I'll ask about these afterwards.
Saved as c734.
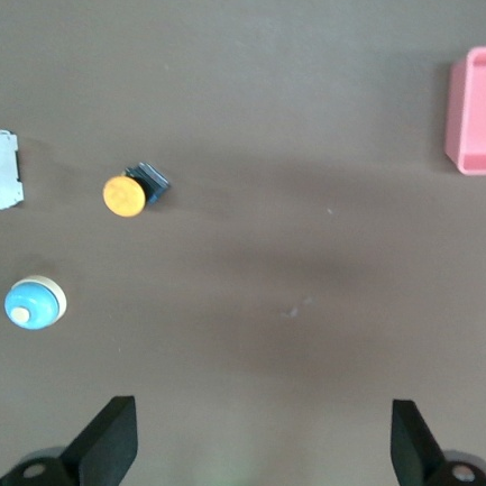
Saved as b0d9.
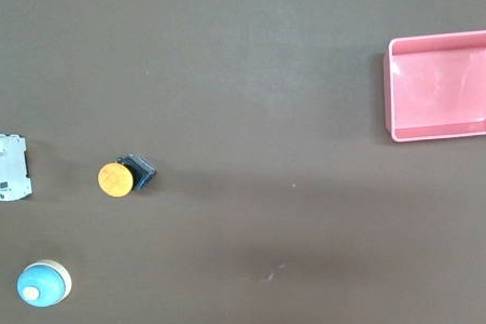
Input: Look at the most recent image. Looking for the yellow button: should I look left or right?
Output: left
